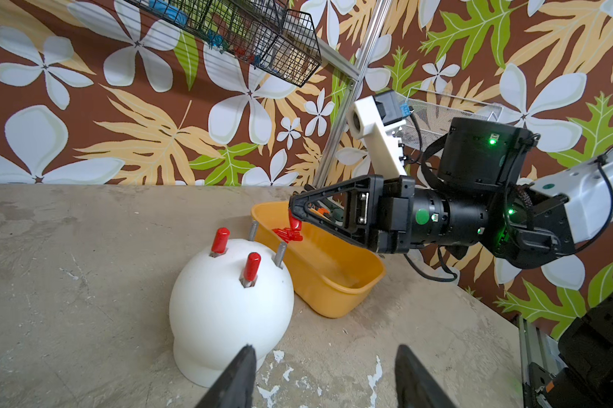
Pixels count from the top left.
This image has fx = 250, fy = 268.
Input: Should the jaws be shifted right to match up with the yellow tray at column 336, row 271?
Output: yes
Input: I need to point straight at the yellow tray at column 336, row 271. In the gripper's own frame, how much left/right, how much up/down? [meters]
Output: right by 0.017 metres / down by 0.221 metres
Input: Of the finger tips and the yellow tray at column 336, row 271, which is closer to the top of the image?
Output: the yellow tray at column 336, row 271
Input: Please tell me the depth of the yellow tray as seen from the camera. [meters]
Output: 0.493 metres
